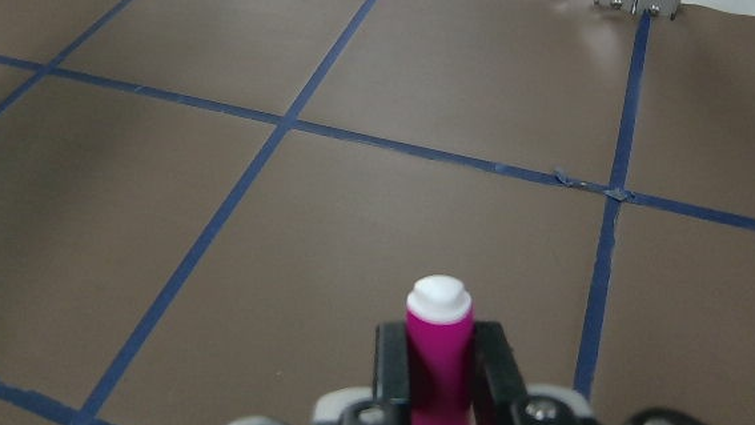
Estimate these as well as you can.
Tell the distance of the fingers tips to the pink pen. (in cm)
Answer: 2.8 cm.
